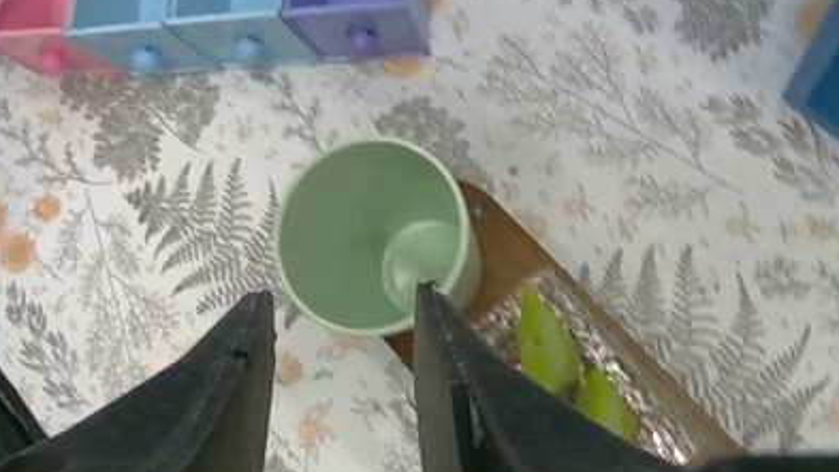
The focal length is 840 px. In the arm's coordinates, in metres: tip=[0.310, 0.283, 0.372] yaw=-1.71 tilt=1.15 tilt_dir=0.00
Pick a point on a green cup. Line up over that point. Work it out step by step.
Green cup: at (372, 225)
Spot straight below the gripper: (539, 389)
Offset right in the picture ~ -0.079 m
Offset up in the picture ~ 0.086 m
Picture right, in the arm's axes = (cos(yaw), sin(yaw)) = (cos(-1.71), sin(-1.71)) = (-0.139, -0.990)
Picture up, in the arm's axes = (-sin(yaw), cos(yaw)) = (0.990, -0.139)
Move = offset right * picture right + offset up * picture up = -0.079 * (-0.139, -0.990) + 0.086 * (0.990, -0.139) = (0.096, 0.066) m
New position = tip + move = (0.310, 0.283) + (0.096, 0.066) = (0.406, 0.349) m
Length of the move = sqrt(0.096**2 + 0.066**2) = 0.116 m
Lined up to begin with (within 0.02 m)? 0.116 >= 0.02, so no
